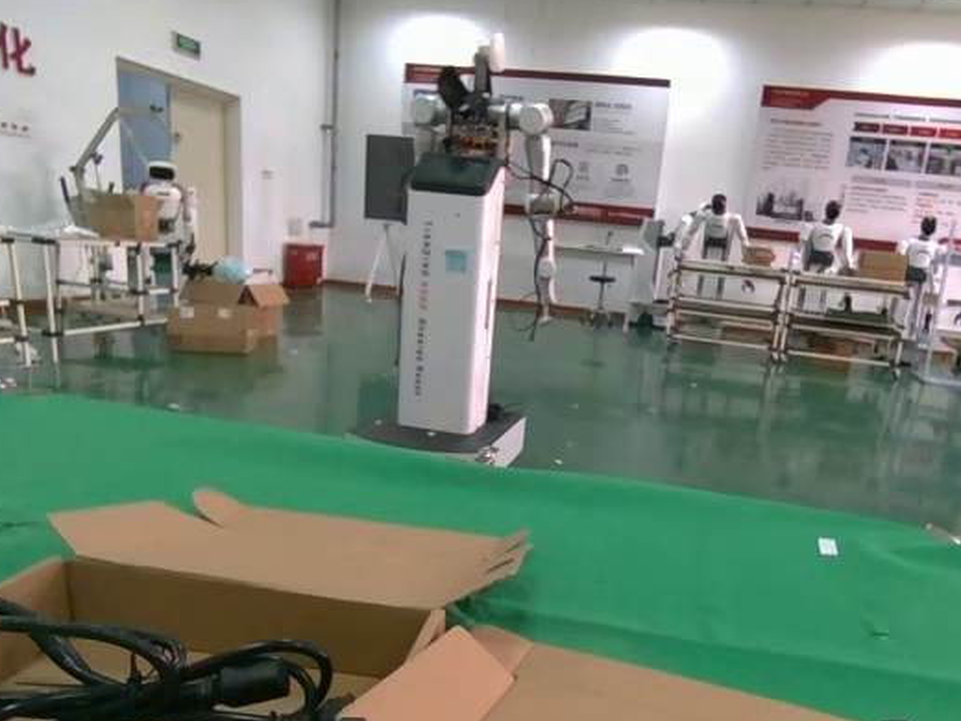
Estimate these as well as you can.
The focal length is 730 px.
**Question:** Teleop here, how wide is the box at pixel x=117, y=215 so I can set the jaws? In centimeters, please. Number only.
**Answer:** 28.5

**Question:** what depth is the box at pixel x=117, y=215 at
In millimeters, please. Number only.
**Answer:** 4696

